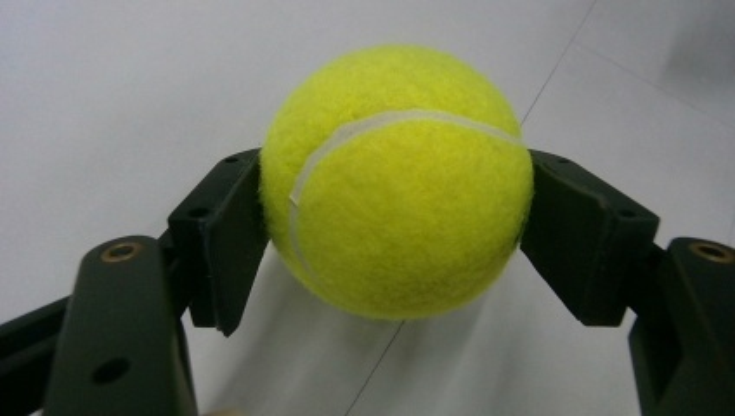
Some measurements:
Please work out how wide the tennis ball at <396, 182> is. [centimetres] Reply in plain English.
roughly 6.3 centimetres
How far away from the viewer does the tennis ball at <396, 182> sit (centimetres)? Reply in plain English.
7.5 centimetres, roughly.
